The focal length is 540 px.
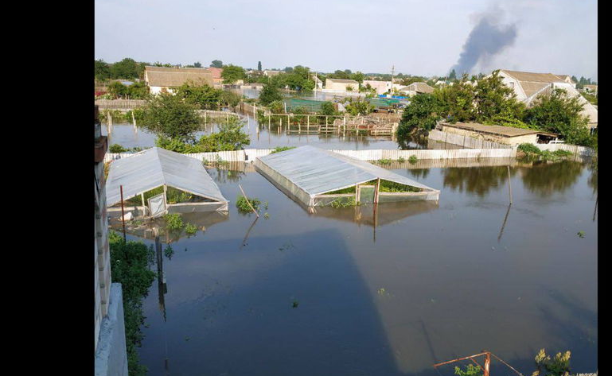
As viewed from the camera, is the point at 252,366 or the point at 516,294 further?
the point at 516,294

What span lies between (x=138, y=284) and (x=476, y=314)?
20.1 feet

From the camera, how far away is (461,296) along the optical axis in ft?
35.2

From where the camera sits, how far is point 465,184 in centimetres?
2105

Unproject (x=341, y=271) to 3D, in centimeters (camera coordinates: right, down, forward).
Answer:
(79, 184, 1193)

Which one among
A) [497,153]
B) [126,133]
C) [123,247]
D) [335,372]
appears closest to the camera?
[335,372]

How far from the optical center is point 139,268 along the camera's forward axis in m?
9.81

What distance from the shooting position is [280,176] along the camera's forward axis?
1965 cm

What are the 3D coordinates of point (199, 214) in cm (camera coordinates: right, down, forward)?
(-304, 74, 1566)

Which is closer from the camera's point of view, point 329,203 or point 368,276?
point 368,276

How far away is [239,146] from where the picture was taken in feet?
80.0

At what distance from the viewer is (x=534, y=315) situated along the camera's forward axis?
33.3 feet

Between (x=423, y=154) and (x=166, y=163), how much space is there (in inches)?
514

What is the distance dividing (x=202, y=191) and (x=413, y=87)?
5130 centimetres

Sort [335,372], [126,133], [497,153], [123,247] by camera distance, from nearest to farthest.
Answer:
[335,372] < [123,247] < [497,153] < [126,133]

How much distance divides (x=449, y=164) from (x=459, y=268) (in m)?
13.9

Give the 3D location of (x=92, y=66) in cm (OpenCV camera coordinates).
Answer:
(-50, -29, 128)

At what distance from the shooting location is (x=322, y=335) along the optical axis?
9.28m

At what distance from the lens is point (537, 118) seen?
106 feet

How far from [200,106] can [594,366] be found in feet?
112

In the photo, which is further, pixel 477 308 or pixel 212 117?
pixel 212 117

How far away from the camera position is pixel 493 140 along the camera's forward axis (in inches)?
1151

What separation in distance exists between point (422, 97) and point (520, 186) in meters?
13.9
